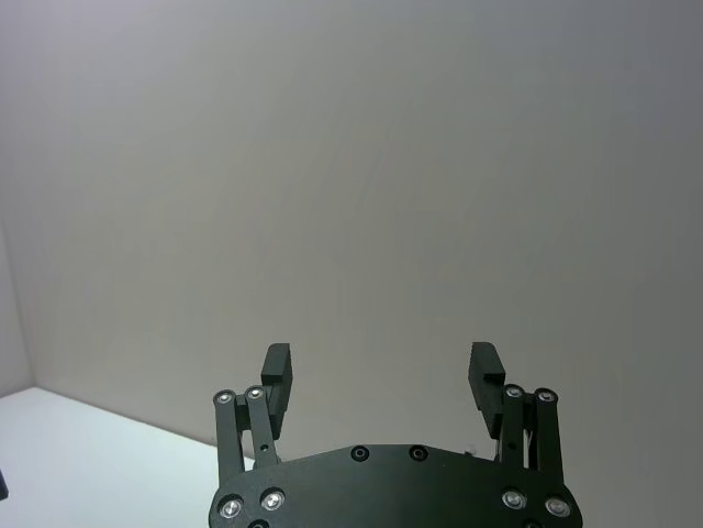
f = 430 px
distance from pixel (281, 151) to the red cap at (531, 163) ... Not found
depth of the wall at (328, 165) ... 35.0cm
